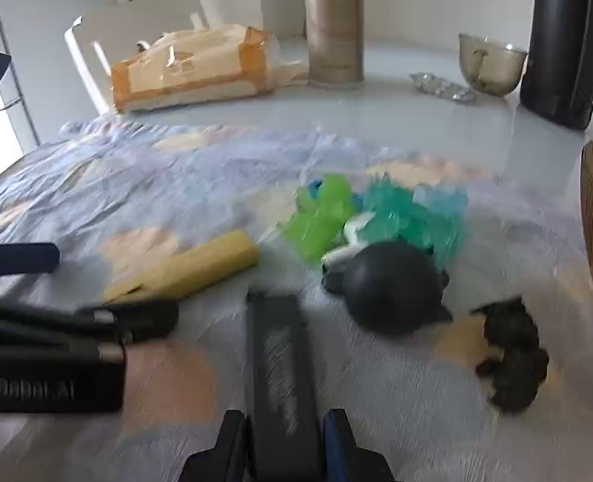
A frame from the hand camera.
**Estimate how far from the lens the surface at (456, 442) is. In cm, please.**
The depth is 11.1 cm.

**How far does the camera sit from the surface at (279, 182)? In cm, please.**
That's 25.1 cm.

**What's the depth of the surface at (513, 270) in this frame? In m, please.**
It's roughly 0.181 m from the lens.

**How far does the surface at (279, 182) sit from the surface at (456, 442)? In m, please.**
Just about 0.190 m.

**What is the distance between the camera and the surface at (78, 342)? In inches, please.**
Its depth is about 3.9 in.

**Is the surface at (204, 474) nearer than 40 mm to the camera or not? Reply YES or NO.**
NO

